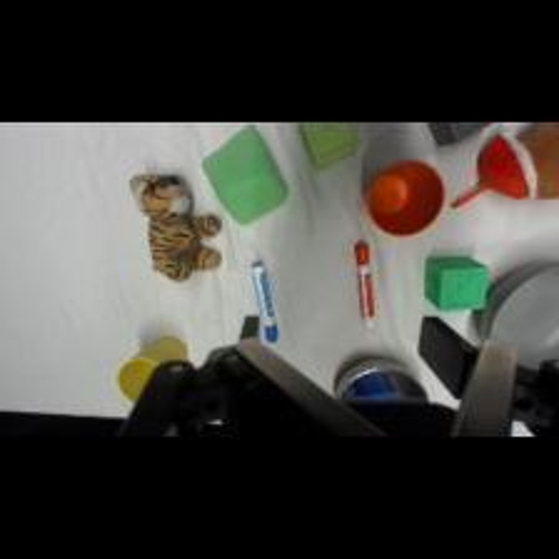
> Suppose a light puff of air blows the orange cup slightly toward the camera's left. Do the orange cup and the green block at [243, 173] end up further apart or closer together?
closer together
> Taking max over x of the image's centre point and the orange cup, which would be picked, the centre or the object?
the object
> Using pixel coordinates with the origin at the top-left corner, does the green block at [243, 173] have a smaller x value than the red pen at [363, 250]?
yes
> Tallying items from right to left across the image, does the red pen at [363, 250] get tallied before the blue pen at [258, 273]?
yes
